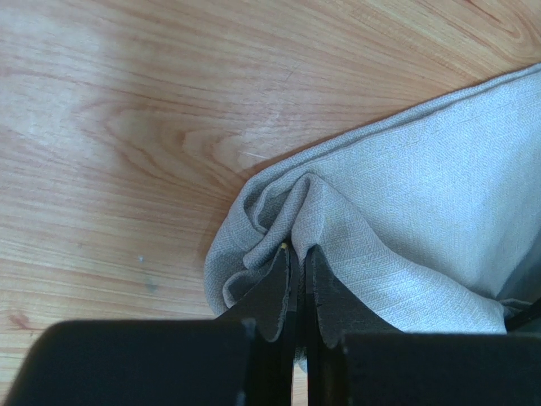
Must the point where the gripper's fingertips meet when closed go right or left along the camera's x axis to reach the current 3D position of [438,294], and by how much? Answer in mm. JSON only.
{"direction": "right", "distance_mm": 67}

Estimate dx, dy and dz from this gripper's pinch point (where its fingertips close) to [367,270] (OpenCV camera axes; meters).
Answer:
(0.029, 0.009, 0.007)

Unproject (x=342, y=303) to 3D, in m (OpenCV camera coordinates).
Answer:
(0.017, 0.024, 0.085)

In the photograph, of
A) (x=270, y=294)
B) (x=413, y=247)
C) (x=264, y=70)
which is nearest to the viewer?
(x=270, y=294)

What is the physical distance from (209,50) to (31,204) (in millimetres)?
75

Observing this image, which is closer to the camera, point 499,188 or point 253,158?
point 253,158

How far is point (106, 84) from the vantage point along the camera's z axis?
115mm

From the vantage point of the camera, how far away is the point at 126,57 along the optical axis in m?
0.113

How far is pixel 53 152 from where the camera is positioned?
119 millimetres

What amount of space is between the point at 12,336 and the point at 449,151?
193 mm

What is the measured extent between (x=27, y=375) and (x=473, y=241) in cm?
20.6

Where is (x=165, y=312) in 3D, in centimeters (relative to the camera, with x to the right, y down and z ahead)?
(-4.3, 4.6, 15.7)

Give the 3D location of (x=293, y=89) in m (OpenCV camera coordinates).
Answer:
(0.009, -0.041, 0.132)

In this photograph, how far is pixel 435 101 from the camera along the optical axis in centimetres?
15.1

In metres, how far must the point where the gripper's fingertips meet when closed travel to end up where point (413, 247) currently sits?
0.066

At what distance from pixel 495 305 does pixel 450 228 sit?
2.36 inches

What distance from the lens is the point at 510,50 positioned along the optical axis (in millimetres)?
152

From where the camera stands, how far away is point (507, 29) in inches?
5.78

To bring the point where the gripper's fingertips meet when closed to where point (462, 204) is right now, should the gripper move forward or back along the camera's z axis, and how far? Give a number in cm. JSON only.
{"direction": "forward", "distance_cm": 3.0}

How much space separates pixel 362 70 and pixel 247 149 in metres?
0.053

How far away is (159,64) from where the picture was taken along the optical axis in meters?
0.116

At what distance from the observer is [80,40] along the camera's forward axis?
0.108 metres

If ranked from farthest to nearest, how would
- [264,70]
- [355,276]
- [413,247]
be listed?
[413,247]
[355,276]
[264,70]

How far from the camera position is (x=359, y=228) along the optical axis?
6.11 inches

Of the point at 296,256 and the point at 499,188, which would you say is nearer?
the point at 296,256

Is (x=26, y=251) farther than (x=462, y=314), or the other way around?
(x=462, y=314)

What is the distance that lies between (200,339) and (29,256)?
123 millimetres
